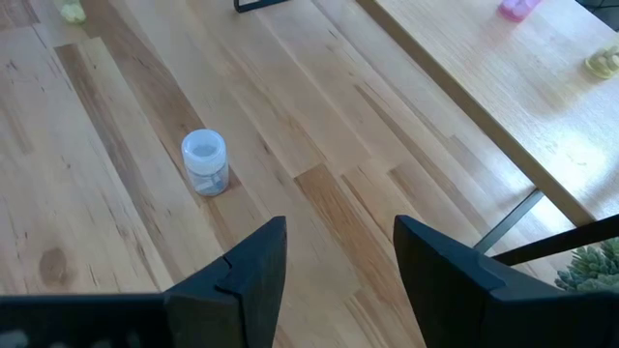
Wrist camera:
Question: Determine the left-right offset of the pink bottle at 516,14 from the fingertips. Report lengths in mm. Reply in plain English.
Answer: The TCP must translate sideways to align with the pink bottle at 516,14, by 146 mm to the right.

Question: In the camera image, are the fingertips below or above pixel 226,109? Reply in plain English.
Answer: In the camera image, the fingertips are below pixel 226,109.

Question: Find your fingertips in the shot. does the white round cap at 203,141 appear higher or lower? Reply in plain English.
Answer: In the shot, the white round cap at 203,141 appears higher than the fingertips.

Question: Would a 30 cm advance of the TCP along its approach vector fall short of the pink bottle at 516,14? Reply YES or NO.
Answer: NO

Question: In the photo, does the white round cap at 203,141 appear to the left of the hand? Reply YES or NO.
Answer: YES

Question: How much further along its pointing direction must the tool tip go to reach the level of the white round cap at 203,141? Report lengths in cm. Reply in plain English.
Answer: Ignoring sideways offset, the white round cap at 203,141 is ahead of the fingertips along the gripper's pointing direction by 13.7 cm.

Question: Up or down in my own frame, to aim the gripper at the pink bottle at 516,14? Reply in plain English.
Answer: For pointing at the pink bottle at 516,14, the required vertical shift in the tool frame is up.

